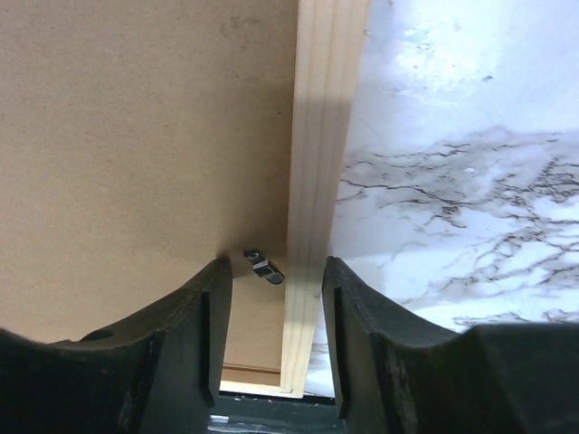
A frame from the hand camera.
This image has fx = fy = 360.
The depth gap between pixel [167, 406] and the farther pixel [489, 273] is 8.9 cm.
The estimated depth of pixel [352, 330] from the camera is 7.5 cm.
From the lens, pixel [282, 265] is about 15.4 cm away.
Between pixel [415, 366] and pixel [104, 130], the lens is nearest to pixel [415, 366].
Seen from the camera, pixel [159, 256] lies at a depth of 15.5 cm.
